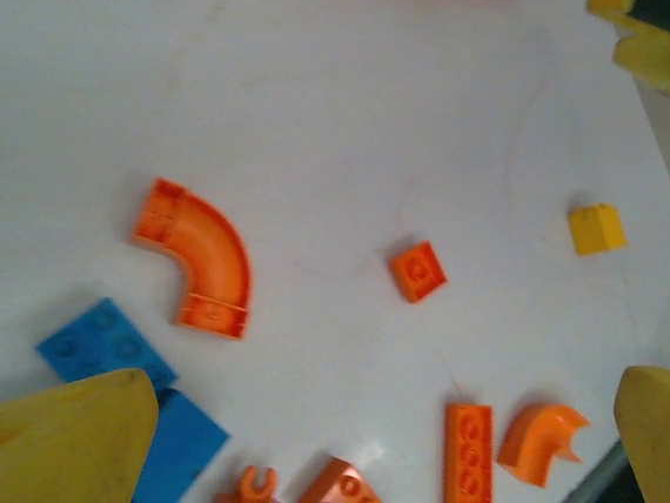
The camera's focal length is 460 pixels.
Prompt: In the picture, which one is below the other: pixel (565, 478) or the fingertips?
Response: Pixel (565, 478).

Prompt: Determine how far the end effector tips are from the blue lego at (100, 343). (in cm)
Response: 15.5 centimetres.

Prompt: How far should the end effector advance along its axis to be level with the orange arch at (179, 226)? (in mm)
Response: 134 millimetres.

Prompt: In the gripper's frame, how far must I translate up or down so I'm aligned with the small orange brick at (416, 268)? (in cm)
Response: 9.1 centimetres down.

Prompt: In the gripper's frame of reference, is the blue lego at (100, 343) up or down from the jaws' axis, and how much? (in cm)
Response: 5.8 centimetres down.

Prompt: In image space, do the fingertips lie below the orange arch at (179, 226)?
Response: Yes.

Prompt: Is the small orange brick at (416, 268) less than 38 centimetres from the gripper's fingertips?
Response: Yes.

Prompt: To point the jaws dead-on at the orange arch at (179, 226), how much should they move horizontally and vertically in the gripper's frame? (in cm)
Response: 10.0 centimetres to the left and 2.9 centimetres down.

